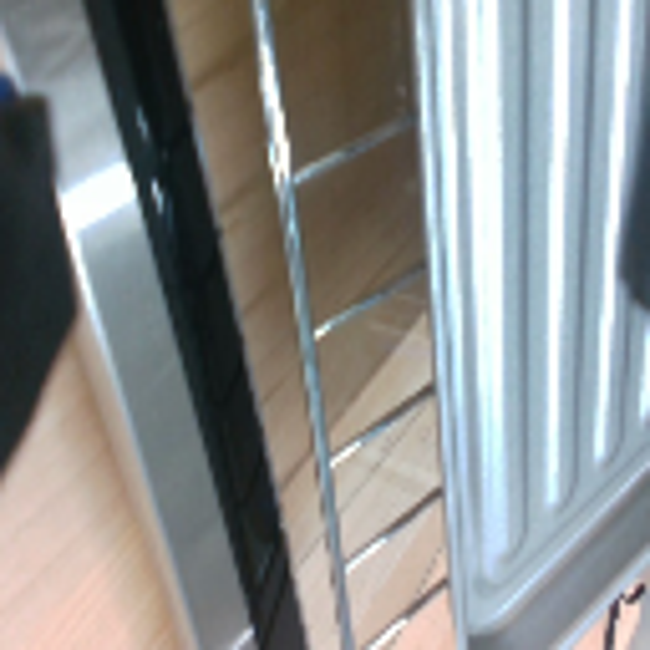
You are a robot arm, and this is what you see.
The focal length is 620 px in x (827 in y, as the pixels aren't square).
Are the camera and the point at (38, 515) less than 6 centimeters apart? No
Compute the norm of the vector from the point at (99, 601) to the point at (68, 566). 13 millimeters
